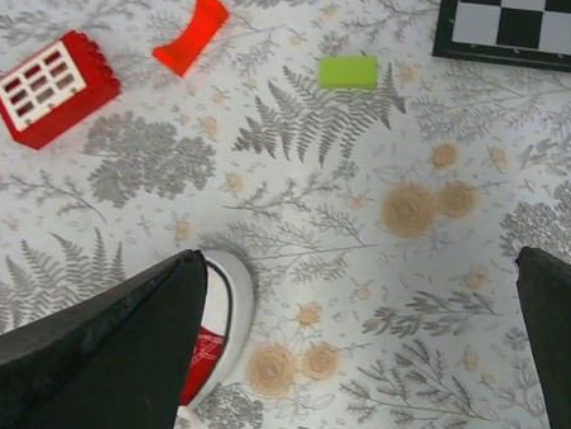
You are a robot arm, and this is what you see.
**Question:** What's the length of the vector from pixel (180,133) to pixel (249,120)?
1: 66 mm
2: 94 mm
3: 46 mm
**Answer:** 1

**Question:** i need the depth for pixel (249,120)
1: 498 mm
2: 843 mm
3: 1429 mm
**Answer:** 1

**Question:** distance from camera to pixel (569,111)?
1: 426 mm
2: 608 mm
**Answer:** 1

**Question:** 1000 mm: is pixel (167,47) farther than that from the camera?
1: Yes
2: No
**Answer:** 2

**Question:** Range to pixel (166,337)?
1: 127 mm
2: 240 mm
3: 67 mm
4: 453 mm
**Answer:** 1

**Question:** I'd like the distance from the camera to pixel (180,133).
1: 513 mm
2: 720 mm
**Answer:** 1

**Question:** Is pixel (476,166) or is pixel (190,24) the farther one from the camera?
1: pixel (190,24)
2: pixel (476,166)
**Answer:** 1

